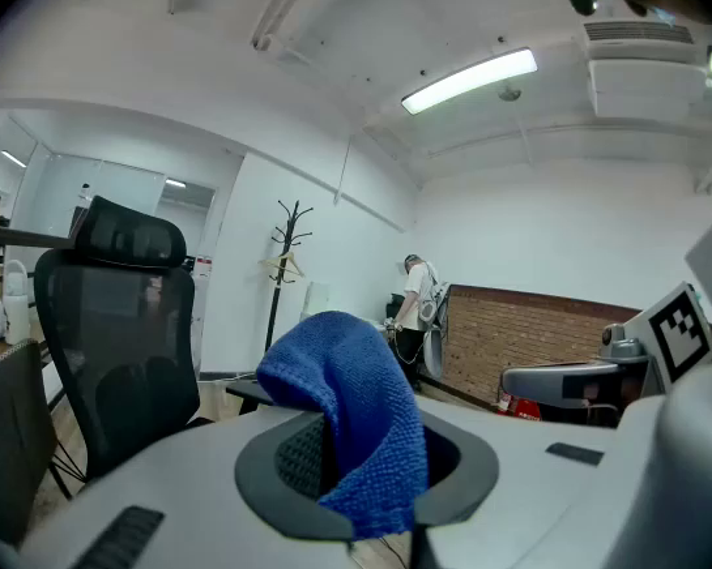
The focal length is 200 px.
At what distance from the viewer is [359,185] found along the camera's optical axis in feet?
7.648

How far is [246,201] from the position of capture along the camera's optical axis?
159.7 cm

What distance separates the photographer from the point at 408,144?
2.418 metres

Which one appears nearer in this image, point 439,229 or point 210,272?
point 210,272

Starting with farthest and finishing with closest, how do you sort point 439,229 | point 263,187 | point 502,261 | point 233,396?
1. point 439,229
2. point 502,261
3. point 263,187
4. point 233,396

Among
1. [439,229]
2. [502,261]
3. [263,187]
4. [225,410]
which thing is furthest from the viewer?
[439,229]

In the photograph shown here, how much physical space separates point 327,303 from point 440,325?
3.935ft

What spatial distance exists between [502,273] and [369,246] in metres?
1.689

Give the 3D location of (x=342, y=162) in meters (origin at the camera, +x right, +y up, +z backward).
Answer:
(-0.156, 1.442, -2.138)

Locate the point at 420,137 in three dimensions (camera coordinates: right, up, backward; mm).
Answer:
(849, 2001, -2277)

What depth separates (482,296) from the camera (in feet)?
7.213

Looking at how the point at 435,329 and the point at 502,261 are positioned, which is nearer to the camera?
the point at 435,329

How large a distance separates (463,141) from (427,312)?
7.720 feet

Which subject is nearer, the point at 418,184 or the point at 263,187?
the point at 263,187

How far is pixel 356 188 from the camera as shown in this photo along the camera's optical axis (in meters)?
2.298

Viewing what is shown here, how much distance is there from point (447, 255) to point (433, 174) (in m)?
1.396

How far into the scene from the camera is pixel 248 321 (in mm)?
1699

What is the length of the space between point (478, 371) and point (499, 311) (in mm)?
779

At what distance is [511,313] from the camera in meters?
1.895

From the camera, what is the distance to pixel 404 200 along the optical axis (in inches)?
113.81

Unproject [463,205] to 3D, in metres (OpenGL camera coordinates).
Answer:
(1.507, 1.140, -2.509)

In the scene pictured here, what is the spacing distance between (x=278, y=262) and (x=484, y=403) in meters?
2.745

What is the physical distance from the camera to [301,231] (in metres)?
1.958
